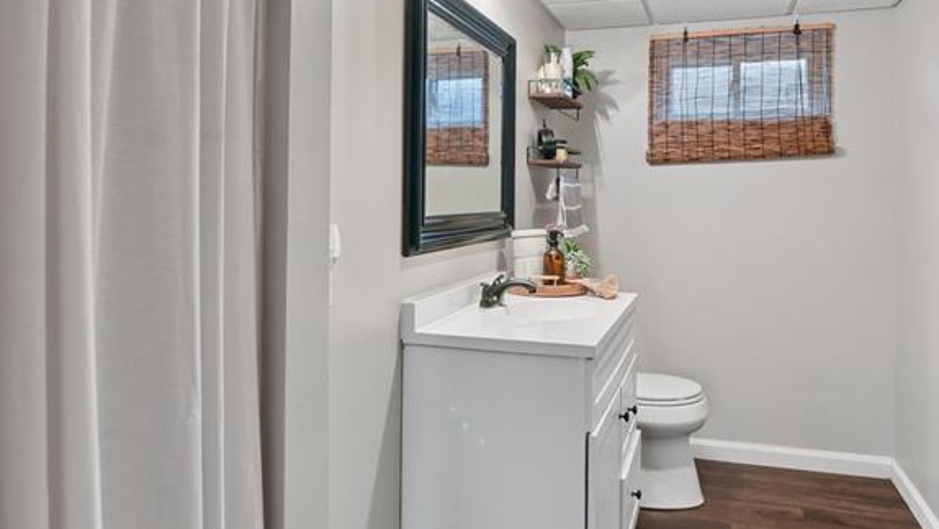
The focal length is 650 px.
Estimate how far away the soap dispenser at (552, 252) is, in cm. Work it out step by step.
Edge pixels: (554, 228), (554, 283)
Real size ≈ 18.9 cm
Size in pixels = 283 − 228 = 55 px
Depth = focal length × real size ÷ size in pixels = 650 × 18.9 ÷ 55 = 223.4 cm
